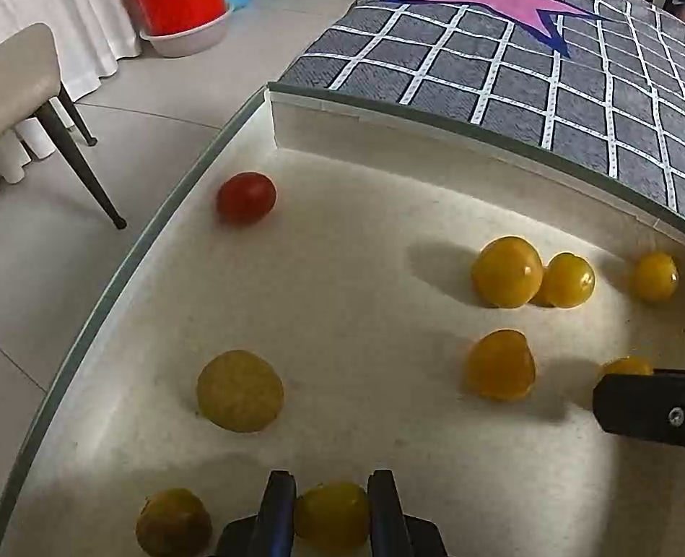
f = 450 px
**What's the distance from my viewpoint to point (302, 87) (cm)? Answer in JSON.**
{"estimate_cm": 17.8}

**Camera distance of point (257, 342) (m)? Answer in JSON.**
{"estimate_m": 0.147}

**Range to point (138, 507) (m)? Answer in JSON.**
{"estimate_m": 0.115}

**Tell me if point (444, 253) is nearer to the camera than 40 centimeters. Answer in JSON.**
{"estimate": true}

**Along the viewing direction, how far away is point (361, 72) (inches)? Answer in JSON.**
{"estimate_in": 9.6}

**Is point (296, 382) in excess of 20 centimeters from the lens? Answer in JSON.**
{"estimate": false}

